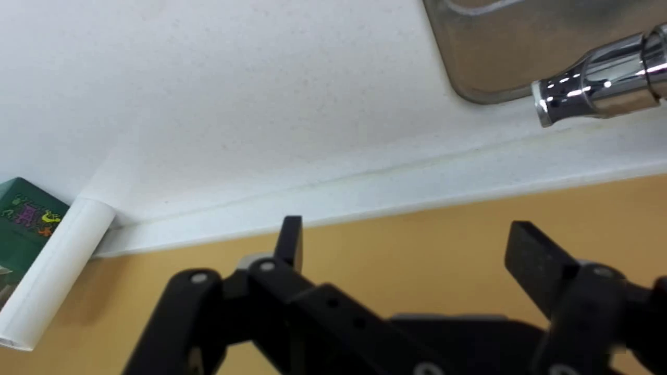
depth order the surface at (577, 218) vs the low raised strip at pixel (365, 195) - farther	low raised strip at pixel (365, 195)
pixel of the dark green box	(24, 239)
yellow-orange wall visible	yep
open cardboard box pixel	no open cardboard box in view
white countertop in view	yep
